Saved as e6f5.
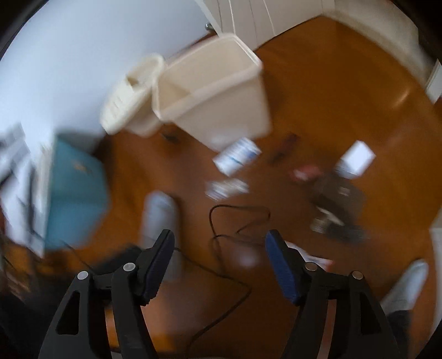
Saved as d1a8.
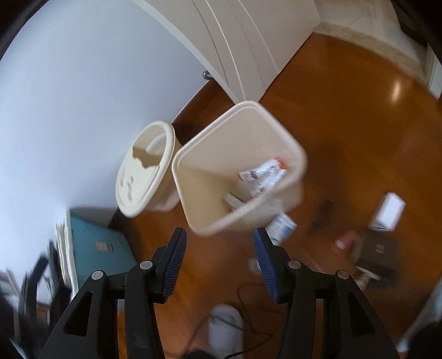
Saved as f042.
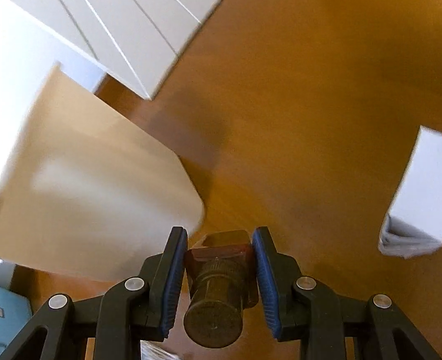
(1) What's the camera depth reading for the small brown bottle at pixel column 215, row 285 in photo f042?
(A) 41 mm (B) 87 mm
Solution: (B)
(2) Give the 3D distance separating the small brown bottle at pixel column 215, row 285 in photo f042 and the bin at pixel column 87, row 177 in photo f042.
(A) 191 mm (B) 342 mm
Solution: (A)
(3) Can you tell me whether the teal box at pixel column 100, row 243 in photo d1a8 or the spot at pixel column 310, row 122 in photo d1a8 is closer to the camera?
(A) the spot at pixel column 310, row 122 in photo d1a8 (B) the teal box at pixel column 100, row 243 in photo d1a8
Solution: (A)
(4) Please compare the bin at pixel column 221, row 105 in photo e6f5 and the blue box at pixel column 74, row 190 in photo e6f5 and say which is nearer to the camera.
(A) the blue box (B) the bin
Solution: (B)
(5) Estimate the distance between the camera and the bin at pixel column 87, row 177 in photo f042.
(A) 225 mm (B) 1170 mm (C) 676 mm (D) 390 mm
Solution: (A)
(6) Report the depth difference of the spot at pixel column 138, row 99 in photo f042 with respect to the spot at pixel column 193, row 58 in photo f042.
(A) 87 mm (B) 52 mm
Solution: (A)
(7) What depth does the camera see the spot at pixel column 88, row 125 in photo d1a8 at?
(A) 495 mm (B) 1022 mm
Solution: (A)
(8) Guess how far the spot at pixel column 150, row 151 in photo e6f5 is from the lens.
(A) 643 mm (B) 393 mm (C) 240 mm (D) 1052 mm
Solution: (A)
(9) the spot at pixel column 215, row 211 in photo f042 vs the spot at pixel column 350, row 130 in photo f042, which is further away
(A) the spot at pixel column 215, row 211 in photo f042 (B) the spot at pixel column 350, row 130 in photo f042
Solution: (A)
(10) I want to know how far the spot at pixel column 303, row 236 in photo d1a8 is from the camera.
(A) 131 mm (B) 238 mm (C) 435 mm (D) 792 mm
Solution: (C)
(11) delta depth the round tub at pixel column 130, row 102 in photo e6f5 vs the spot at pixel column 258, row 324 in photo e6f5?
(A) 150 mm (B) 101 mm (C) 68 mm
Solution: (B)
